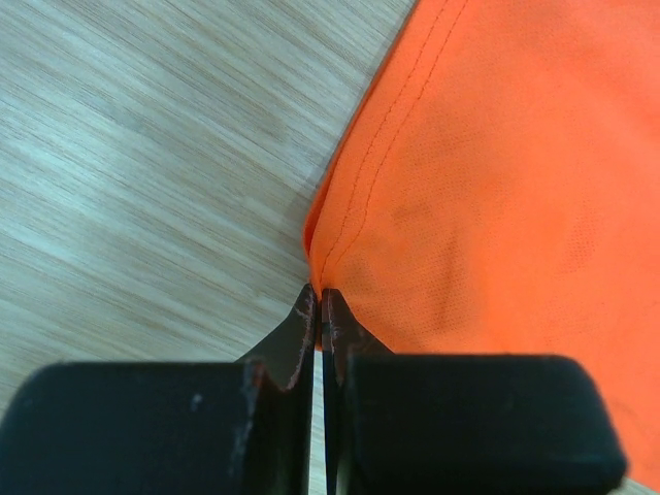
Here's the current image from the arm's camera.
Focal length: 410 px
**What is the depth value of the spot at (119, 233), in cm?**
Depth: 13.7 centimetres.

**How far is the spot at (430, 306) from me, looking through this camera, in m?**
0.163 metres, roughly.

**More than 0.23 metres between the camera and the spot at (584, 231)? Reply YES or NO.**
NO

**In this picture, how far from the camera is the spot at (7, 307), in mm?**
136 millimetres or so.

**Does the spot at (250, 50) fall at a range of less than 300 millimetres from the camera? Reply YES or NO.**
YES

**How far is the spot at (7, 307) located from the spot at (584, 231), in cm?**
Close to 22.3 centimetres.

